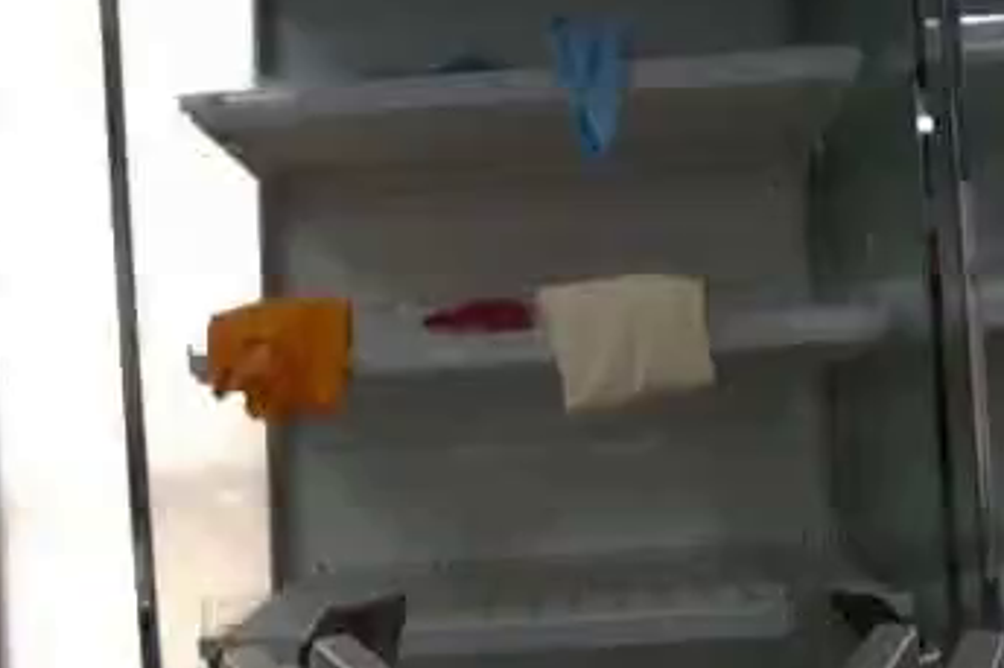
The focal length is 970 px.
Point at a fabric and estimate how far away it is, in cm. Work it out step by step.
Pixel: (623, 325)
Opposite edges: (553, 351), (703, 329)
Size in the image = √((703 − 553)² + (351 − 329)²) = 152 px
Physical size ≈ 18.8 cm
Distance = focal length × physical size ÷ size in the image = 970 × 18.8 ÷ 152 = 120.0 cm
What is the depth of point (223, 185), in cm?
175.7
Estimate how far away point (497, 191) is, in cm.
160.8
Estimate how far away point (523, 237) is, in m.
1.61
